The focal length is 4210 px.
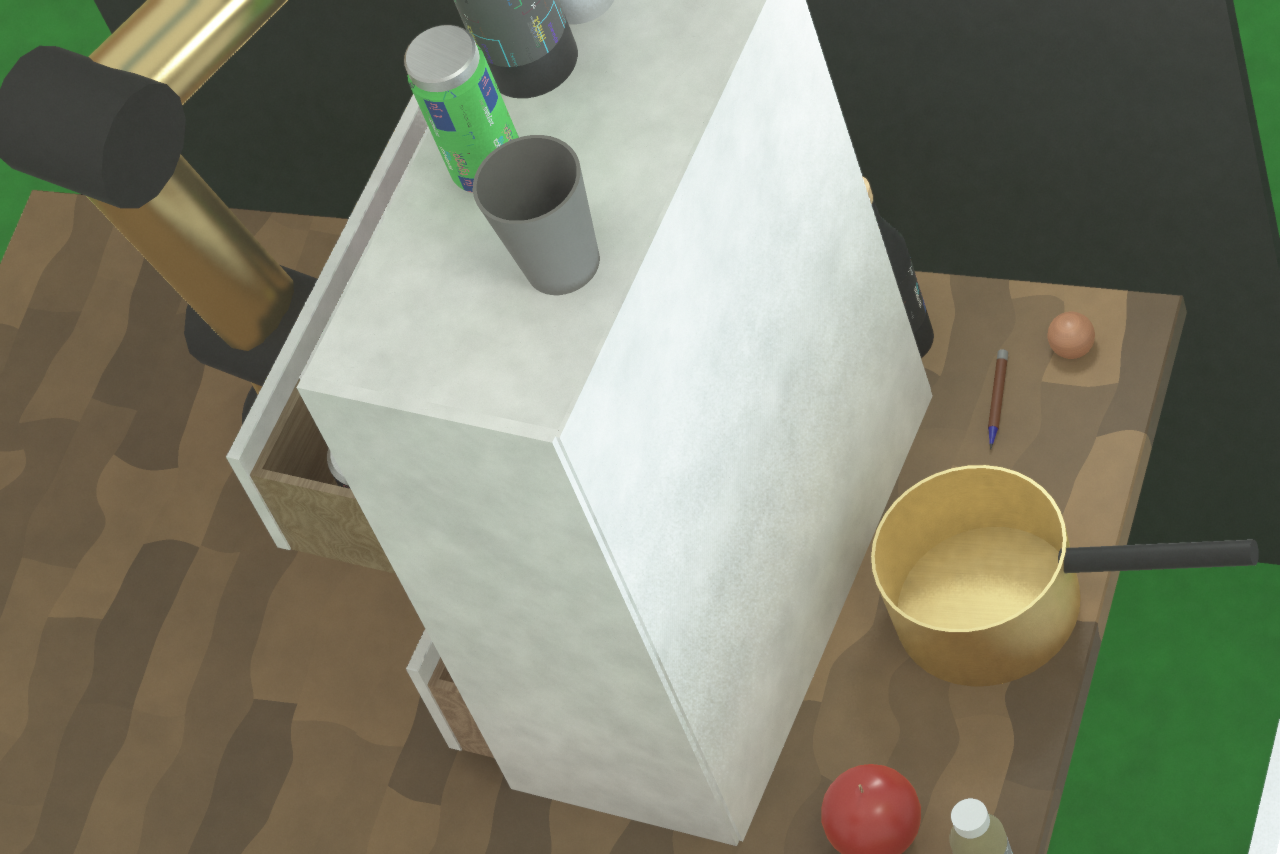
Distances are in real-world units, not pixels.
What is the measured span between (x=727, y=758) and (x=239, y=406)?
722mm

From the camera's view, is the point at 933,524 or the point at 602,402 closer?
the point at 602,402

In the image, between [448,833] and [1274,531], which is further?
[1274,531]

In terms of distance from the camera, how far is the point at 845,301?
11.800 ft

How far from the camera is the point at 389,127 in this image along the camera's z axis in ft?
14.426

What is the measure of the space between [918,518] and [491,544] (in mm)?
533

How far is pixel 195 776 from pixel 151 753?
0.053m

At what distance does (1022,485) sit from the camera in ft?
12.010

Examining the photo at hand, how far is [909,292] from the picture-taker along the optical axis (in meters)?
3.794

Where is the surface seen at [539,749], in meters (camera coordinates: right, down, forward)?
(-0.086, 0.276, 3.611)

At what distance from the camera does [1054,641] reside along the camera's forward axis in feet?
11.935

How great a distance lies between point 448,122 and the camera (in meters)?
3.198

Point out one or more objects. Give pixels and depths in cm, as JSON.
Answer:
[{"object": "jar", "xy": [458, 99], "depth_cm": 317.7}, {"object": "ball", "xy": [1071, 335], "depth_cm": 379.2}]

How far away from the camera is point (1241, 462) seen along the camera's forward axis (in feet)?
14.703

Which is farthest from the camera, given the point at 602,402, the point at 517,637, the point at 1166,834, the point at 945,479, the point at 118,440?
the point at 1166,834

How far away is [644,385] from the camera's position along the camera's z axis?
3.247 meters

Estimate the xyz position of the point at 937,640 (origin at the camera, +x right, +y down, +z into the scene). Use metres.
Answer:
(0.254, 0.182, 3.599)

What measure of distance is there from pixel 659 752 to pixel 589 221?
55.8 centimetres
